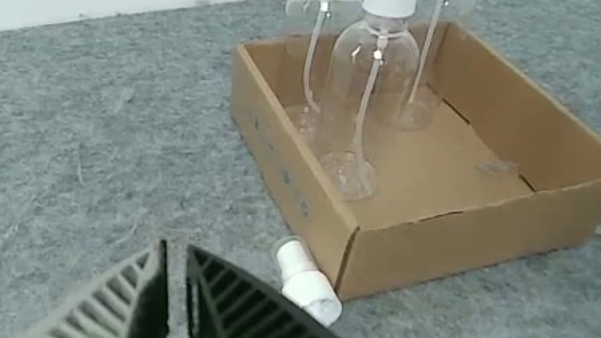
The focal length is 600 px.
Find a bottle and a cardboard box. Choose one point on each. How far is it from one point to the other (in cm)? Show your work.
Bottle: pixel (375, 54), depth ≈ 29.3 cm
Cardboard box: pixel (446, 214), depth ≈ 27.2 cm
Difference across the image ≈ 8.0 cm
Depth difference = 29.3 - 27.2 = 2.1 cm
Total distance = sqrt(difference across the image^2 + depth difference^2) = sqrt(8.0^2 + 2.1^2) = 8.3 cm
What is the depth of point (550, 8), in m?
0.56
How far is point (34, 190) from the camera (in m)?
0.35
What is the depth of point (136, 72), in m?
0.45
